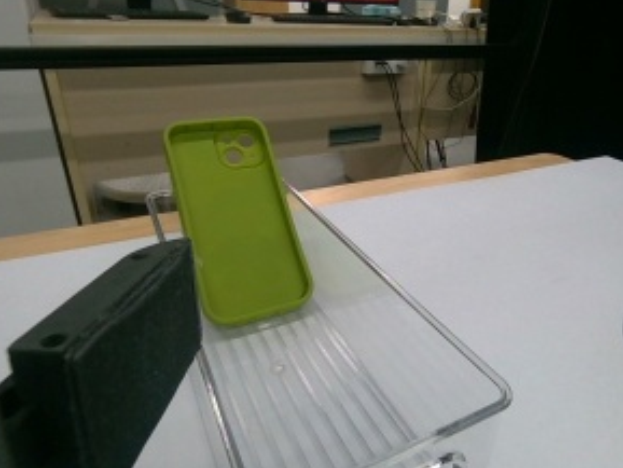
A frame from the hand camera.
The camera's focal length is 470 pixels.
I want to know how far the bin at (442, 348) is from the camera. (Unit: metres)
0.200 metres
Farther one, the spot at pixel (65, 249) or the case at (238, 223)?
the spot at pixel (65, 249)
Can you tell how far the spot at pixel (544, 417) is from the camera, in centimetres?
24.5 centimetres
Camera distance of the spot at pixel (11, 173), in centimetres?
128.6 centimetres
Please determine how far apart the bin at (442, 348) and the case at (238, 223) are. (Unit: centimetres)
18.7 centimetres
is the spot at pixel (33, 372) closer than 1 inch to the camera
nope
